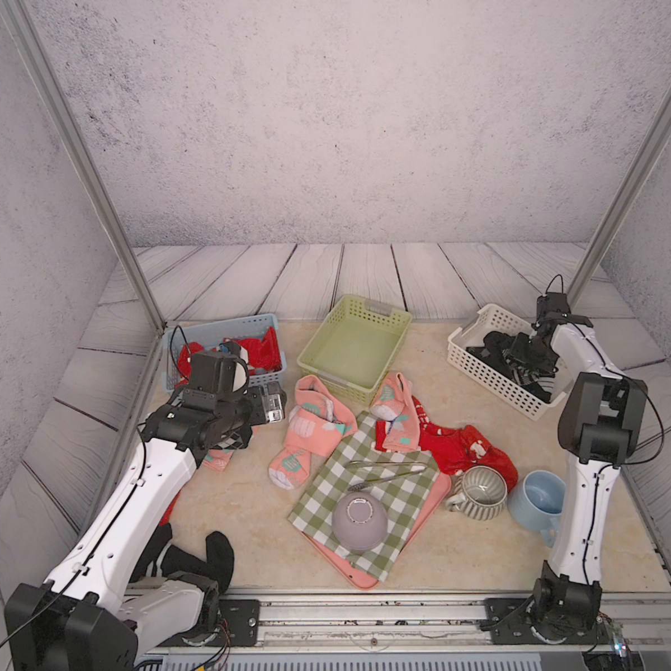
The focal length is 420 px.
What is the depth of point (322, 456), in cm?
92.3
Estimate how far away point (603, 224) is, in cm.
102.1
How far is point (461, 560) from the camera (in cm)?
82.0
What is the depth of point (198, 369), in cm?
58.6
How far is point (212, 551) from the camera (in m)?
0.809
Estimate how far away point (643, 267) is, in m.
0.932
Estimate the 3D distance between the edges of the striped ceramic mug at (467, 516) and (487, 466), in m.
0.118
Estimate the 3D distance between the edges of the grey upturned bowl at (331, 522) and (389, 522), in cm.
11.5
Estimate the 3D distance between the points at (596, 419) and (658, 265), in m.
0.482
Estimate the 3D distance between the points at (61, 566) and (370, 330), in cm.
92.2
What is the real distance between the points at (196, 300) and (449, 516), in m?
0.877
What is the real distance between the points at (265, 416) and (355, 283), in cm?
59.2
